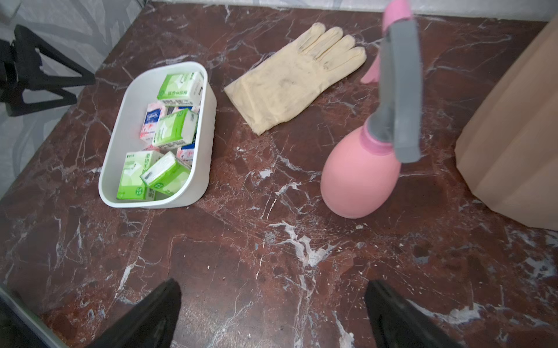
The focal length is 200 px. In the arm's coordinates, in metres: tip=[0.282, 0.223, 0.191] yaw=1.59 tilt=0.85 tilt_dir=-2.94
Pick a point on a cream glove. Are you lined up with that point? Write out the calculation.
Cream glove: pixel (272, 93)
Spot straight below the gripper: (302, 267)
Gap right in the image ~ -0.041 m
Gap up in the image ~ 0.276 m
Image right, in the arm's axes = (cos(yaw), sin(yaw)) = (cos(1.59), sin(1.59)) = (-0.019, 1.000)
Image up, in the arm's axes = (-sin(yaw), cos(yaw)) = (-1.000, -0.019)
Move = gap right * image right + gap up * image up = -0.041 * (-0.019, 1.000) + 0.276 * (-1.000, -0.019) = (-0.275, -0.046) m
Target = tip + move = (0.282, 0.223) + (-0.275, -0.046) = (0.007, 0.177) m
Distance to move = sqrt((-0.275)**2 + (-0.046)**2) = 0.279 m
Lined up (within 0.02 m)? 0.279 >= 0.02, so no
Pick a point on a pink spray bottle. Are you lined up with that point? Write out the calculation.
Pink spray bottle: pixel (367, 157)
Spot straight below the gripper: (302, 267)
Gap right in the image ~ 0.069 m
Gap up in the image ~ 0.087 m
Image right, in the arm's axes = (cos(yaw), sin(yaw)) = (cos(1.59), sin(1.59)) = (-0.019, 1.000)
Image up, in the arm's axes = (-sin(yaw), cos(yaw)) = (-1.000, -0.019)
Move = gap right * image right + gap up * image up = 0.069 * (-0.019, 1.000) + 0.087 * (-1.000, -0.019) = (-0.088, 0.067) m
Target = tip + move = (0.282, 0.223) + (-0.088, 0.067) = (0.194, 0.290) m
Distance to move = sqrt((-0.088)**2 + 0.067**2) = 0.111 m
Lined up (within 0.02 m)? 0.111 >= 0.02, so no
